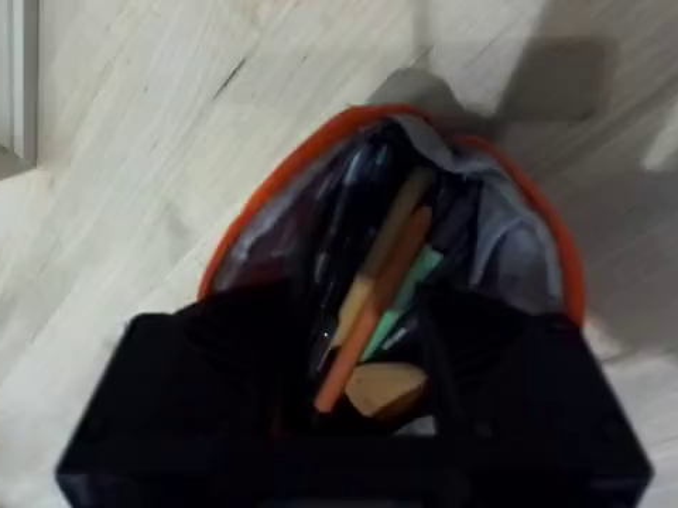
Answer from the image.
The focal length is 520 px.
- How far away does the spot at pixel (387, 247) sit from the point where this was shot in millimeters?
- 230 millimeters
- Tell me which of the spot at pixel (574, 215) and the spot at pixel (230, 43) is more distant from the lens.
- the spot at pixel (230, 43)
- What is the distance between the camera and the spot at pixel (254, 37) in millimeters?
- 248 millimeters
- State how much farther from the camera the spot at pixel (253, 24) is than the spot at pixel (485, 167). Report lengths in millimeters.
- 37 millimeters
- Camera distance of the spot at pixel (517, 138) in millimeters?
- 217 millimeters
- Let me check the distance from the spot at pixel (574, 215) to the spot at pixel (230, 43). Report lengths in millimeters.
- 181 millimeters
